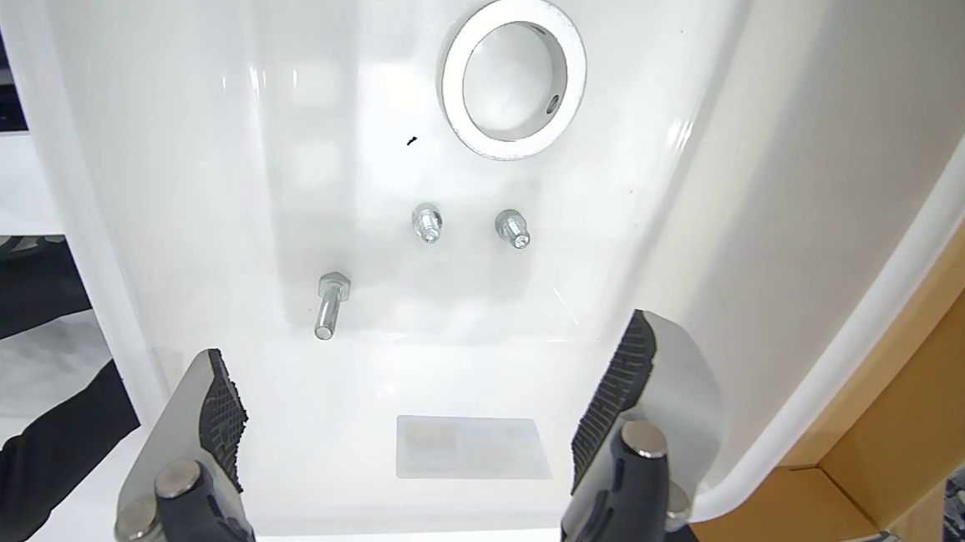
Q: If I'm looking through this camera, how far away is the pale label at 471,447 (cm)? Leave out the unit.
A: 16.3
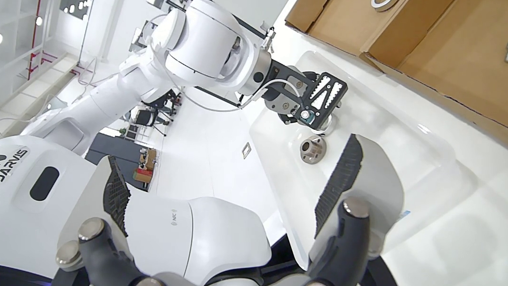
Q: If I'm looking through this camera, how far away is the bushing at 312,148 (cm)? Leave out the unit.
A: 41.4
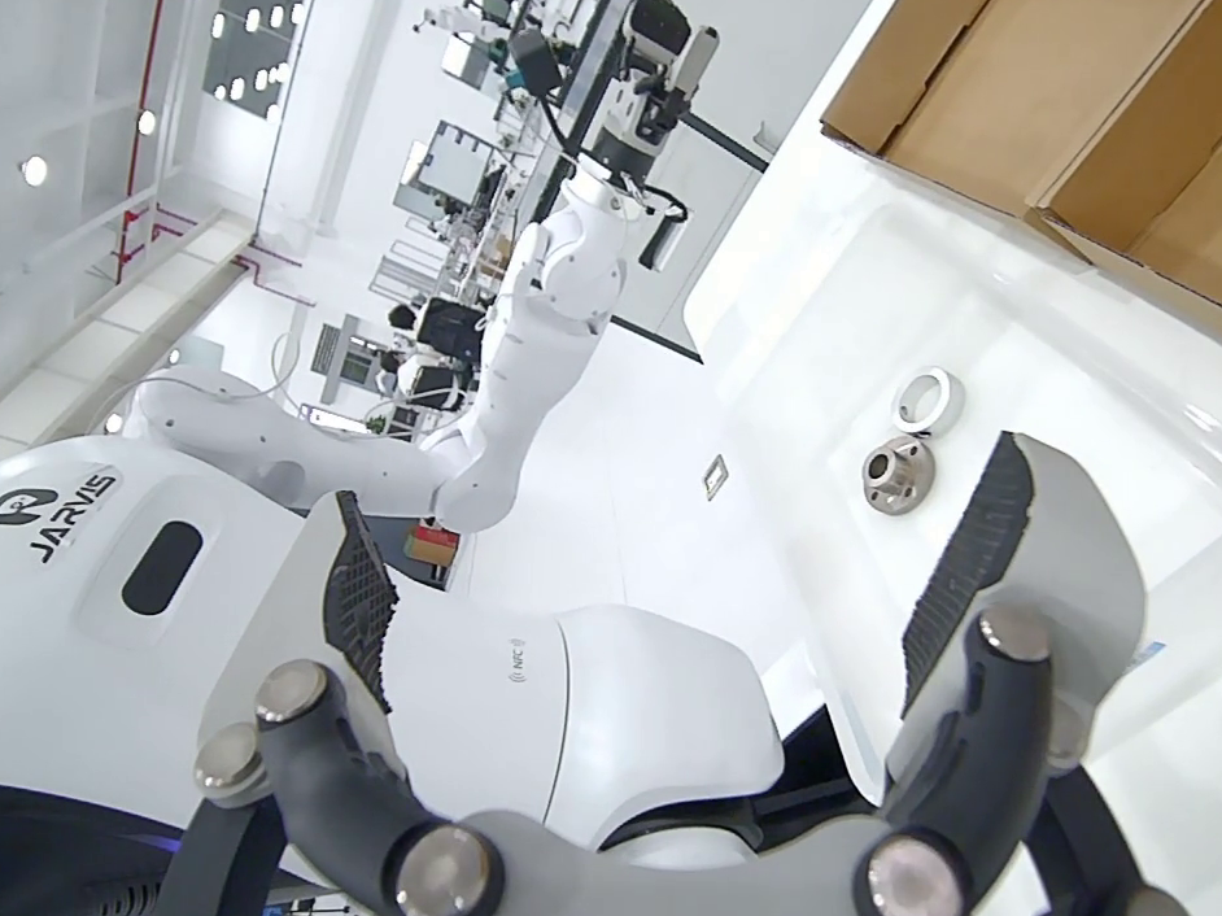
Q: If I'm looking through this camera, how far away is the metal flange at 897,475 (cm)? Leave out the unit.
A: 41.3
